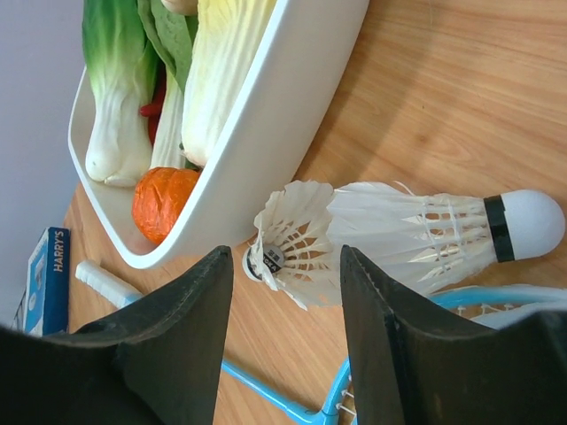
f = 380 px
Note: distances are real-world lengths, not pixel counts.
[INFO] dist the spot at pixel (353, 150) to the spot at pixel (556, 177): 0.108m
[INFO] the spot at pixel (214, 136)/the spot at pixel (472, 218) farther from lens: the spot at pixel (214, 136)
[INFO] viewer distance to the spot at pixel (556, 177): 0.153m
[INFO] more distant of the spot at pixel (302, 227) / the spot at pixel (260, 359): the spot at pixel (260, 359)
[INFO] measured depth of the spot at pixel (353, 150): 0.232m
